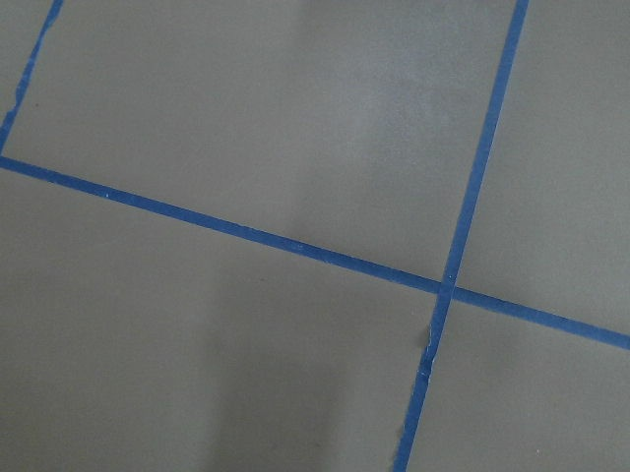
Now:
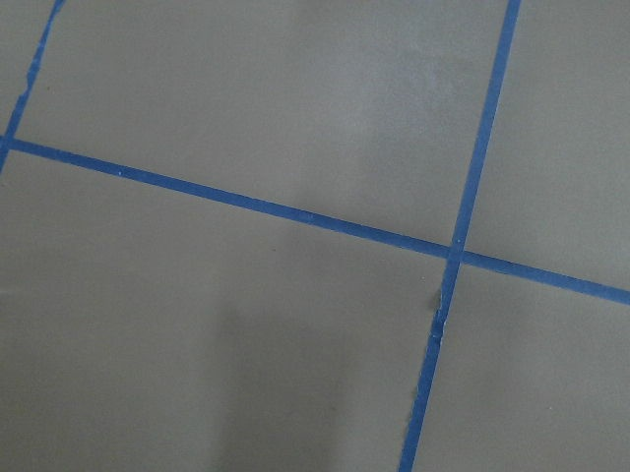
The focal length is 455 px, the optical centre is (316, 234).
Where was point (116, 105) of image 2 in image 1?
[106, 125]
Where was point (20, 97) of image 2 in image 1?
[8, 114]
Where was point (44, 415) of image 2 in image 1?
[23, 442]
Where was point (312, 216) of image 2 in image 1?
[302, 246]
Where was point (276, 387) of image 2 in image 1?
[259, 421]
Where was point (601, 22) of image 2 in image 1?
[602, 56]
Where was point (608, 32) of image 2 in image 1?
[608, 67]
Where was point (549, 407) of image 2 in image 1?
[537, 450]
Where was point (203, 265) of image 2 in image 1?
[189, 293]
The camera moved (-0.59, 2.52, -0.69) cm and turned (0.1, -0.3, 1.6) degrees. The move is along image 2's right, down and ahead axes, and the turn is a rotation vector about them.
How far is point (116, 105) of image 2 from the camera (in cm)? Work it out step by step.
Match in image 1: (106, 125)
Lens distortion: small
Corrected for the turn = (106, 125) rotated by (-0.1, 0.3, -1.6) degrees = (106, 132)
Disparity in y = 132 - 105 = 27 px
Pixels from centre = 132 - 234 = -102 px
Depth = (focal length · move down - pixels from centre · move ahead) / disparity = (455 · 2.52 - (-102) · (-0.69)) / 27 = (1146.6 - 70.38) / 27 = 1076.22 / 27 = 39.9 cm
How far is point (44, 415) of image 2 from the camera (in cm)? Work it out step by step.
Match in image 1: (23, 442)
Lens distortion: small
Corrected for the turn = (23, 442) rotated by (-0.1, 0.3, -1.6) degrees = (32, 450)
Disparity in y = 450 - 415 = 35 px
Pixels from centre = 450 - 234 = 216 px
Depth = (focal length · move down - pixels from centre · move ahead) / disparity = (455 · 2.52 - 216 · (-0.69)) / 35 = (1146.6 - (-149.04)) / 35 = 1295.64 / 35 = 37.0 cm
